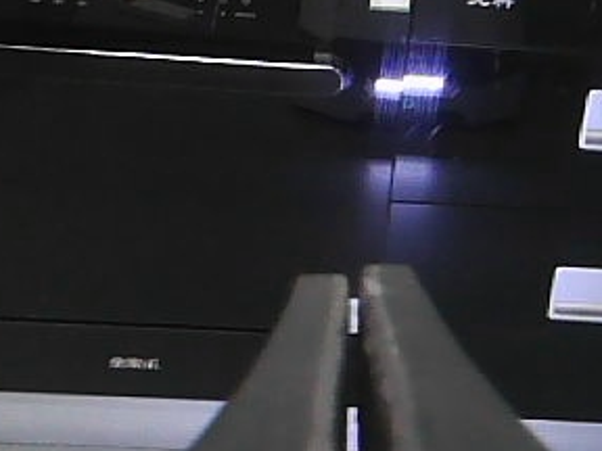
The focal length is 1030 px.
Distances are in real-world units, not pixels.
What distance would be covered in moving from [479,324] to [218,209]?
34.9 cm

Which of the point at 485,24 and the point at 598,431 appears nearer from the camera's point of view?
the point at 485,24

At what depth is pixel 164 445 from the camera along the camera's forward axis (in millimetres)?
1415

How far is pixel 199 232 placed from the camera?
1204 mm

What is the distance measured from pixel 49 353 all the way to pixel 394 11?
1.959 ft

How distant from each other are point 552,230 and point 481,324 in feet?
0.496

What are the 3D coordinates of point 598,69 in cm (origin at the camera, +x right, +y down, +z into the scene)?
(31.8, -16.5, 108.8)

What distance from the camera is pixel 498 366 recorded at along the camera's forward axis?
4.305ft

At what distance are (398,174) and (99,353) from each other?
1.413 feet

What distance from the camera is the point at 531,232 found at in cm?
120.2

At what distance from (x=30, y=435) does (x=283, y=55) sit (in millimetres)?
643

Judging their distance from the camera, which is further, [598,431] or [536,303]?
[598,431]

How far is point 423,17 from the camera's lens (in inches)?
41.61

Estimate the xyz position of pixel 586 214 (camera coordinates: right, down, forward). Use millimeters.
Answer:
(333, -13, 1214)

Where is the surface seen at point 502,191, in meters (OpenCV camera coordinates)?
(0.227, -0.038, 1.169)

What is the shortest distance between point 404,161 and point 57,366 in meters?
0.498

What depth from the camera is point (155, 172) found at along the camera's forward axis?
45.58 inches

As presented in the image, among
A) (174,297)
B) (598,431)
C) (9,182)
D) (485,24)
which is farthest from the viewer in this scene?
(598,431)

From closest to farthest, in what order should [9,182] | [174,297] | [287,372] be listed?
[287,372]
[9,182]
[174,297]

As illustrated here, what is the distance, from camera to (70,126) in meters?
1.124

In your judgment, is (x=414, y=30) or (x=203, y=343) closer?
(x=414, y=30)

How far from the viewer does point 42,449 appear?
1.421m

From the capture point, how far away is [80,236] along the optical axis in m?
1.209
